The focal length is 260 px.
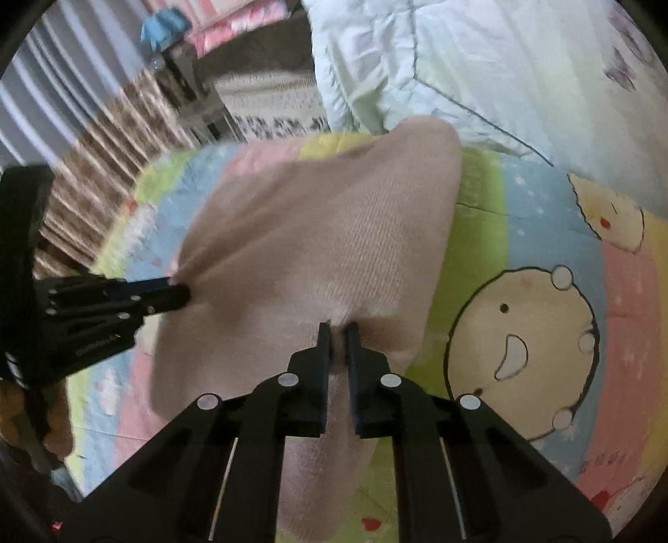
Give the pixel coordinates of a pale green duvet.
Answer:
(501, 62)

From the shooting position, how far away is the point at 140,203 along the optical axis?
35.3 cm

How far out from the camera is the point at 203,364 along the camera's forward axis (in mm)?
156

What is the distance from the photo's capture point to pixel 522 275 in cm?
15.9

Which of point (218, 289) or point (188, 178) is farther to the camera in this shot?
point (188, 178)

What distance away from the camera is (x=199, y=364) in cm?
15.6

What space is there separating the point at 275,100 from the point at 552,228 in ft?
2.795

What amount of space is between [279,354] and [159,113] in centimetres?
224.0

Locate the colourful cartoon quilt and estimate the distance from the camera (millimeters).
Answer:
(521, 355), 136 millimeters

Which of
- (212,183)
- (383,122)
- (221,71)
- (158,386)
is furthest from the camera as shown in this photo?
(221,71)

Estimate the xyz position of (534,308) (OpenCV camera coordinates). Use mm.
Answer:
(148, 31, 146)

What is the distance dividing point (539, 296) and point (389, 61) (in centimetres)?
40.1

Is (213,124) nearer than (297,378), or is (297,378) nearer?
(297,378)

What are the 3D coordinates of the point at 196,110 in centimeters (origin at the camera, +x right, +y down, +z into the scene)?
(-81.5, -92.4, 115.5)

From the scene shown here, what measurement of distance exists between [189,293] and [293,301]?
9.4 centimetres

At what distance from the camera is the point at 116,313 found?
106mm

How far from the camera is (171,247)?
273 mm

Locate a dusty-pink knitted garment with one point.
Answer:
(313, 230)

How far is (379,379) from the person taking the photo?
7.9 centimetres

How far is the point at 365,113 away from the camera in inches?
17.35
